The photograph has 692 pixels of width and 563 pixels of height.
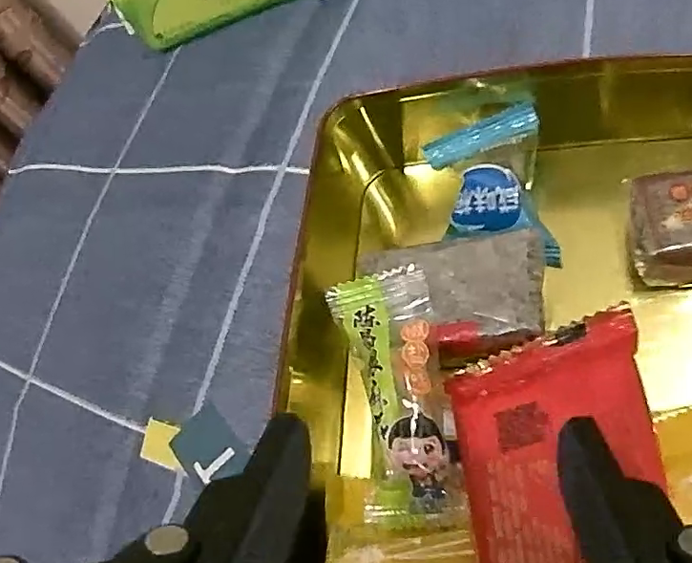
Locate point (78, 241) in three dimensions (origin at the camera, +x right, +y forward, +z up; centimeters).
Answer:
(-15.2, 30.7, 2.1)

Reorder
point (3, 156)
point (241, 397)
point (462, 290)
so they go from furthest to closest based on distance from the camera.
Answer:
point (3, 156) > point (241, 397) > point (462, 290)

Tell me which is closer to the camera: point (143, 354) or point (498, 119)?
point (498, 119)

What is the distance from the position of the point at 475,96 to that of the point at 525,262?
62mm

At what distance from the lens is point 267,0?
0.318m

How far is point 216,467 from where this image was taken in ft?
0.705

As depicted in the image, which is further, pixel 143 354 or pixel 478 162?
pixel 143 354

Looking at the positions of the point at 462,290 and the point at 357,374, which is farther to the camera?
the point at 357,374

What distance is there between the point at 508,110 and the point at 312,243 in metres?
0.083

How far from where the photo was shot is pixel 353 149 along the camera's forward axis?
0.704 feet

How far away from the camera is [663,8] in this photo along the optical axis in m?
0.222

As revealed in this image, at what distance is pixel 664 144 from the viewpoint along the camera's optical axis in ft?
0.643

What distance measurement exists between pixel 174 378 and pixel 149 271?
0.195 feet

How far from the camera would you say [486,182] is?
19.1 centimetres

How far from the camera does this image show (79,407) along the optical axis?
0.258 metres

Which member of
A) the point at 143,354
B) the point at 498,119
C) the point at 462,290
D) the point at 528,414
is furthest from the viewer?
the point at 143,354

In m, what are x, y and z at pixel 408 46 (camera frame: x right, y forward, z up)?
(0.028, 0.268, 0.114)

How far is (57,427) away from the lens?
0.852ft

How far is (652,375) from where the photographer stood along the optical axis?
16.9cm

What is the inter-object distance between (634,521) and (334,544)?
0.109 metres

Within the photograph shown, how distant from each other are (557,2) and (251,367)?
0.712 feet

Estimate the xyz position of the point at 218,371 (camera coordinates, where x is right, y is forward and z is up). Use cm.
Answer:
(-5.2, 23.2, -3.6)

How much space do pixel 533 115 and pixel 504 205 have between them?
3.7 centimetres
